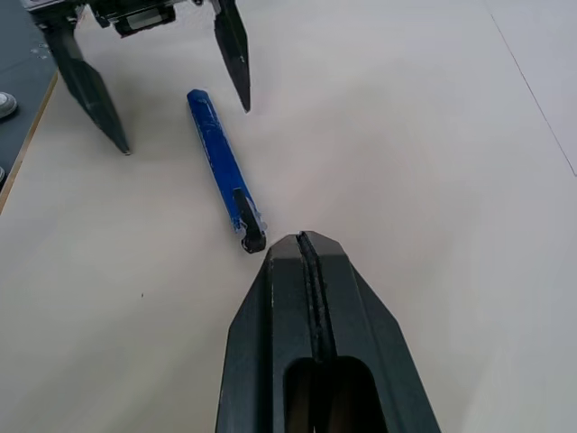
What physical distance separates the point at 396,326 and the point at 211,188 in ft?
0.49

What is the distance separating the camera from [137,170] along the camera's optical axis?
0.20 meters

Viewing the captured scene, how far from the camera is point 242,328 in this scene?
0.07 m

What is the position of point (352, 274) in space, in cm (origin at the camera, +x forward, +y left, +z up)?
(7.2, -1.4, -1.2)

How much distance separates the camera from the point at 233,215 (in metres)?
0.18

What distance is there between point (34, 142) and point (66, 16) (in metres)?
0.07

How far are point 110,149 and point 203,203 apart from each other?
64 mm

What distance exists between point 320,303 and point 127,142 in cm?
17.2

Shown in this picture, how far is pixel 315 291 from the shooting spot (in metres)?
0.07

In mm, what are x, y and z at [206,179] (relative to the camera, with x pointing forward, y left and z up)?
(202, 43, 21)

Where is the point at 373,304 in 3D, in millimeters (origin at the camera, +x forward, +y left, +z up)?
(69, -18, -17)

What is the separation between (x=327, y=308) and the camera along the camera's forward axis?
64mm

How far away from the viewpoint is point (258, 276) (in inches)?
3.06

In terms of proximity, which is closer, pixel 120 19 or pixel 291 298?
pixel 291 298

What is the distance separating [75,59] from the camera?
179mm

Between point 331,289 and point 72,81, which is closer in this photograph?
point 331,289

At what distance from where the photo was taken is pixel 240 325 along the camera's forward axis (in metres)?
0.07

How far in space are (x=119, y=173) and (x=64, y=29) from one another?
0.250 feet

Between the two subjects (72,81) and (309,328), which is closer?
(309,328)

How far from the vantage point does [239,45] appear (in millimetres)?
205
